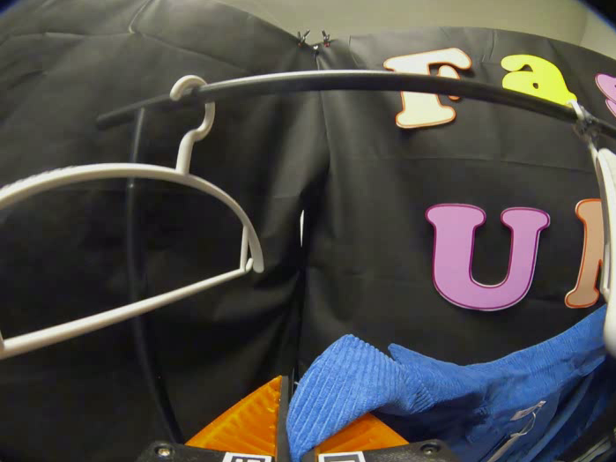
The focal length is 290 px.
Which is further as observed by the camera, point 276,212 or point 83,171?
point 276,212

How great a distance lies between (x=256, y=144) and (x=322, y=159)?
242 mm

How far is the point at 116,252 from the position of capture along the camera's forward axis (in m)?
0.36

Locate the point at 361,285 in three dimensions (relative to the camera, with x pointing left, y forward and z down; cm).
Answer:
(-15.1, 76.1, 17.0)

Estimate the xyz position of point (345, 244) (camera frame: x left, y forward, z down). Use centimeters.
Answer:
(-10.6, 80.2, 4.4)

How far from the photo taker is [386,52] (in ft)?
2.43

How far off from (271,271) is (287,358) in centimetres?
34.5

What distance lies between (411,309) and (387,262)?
15.9 cm

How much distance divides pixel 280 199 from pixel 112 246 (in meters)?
0.44

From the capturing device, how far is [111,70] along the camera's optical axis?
33.3 centimetres

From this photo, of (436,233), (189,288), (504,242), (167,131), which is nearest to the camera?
(189,288)

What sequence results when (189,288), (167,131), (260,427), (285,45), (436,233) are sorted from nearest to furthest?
(260,427), (189,288), (167,131), (436,233), (285,45)

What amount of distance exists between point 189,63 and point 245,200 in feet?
1.29

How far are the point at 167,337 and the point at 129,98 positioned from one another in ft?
1.66

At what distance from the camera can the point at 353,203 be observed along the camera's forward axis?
2.608 feet

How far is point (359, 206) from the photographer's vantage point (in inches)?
30.83

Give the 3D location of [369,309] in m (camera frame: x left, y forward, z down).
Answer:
(-0.173, 0.741, 0.244)

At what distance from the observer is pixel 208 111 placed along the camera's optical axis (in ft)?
0.65

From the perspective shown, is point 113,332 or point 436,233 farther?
point 436,233

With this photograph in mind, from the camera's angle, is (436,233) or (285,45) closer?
(436,233)

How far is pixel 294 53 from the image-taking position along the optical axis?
32.04 inches

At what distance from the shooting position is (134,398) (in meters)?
0.37

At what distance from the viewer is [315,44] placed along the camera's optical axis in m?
0.91
